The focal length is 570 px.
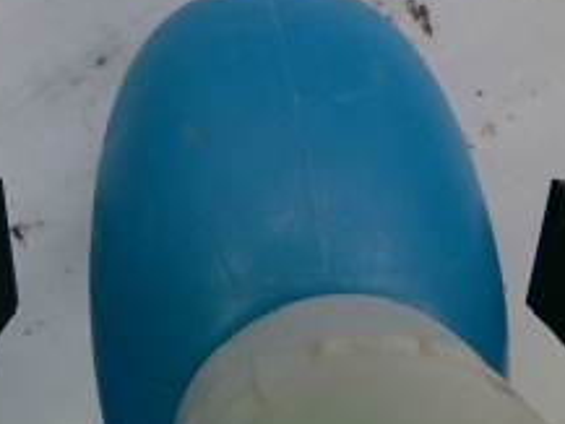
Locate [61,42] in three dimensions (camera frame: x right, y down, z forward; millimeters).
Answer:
(-84, -64, 203)

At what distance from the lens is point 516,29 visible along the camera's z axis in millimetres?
231

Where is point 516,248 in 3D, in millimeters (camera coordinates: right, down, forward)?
(98, 15, 250)

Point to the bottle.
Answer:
(295, 201)

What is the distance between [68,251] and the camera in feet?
0.72

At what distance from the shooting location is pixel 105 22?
0.20 metres

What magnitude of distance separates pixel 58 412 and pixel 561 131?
24.0 cm

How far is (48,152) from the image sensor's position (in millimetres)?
211

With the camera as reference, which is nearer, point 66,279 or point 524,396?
point 66,279

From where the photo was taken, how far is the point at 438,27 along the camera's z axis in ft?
0.74

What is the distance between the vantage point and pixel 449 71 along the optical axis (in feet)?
0.76

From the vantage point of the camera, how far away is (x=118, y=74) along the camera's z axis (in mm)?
209

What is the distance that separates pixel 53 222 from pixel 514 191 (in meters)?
0.19

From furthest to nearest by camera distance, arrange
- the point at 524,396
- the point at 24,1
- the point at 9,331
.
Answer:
the point at 524,396, the point at 9,331, the point at 24,1

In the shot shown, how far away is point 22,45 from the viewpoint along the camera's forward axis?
201mm

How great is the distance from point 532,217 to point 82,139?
0.19m

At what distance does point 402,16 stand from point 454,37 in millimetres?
23
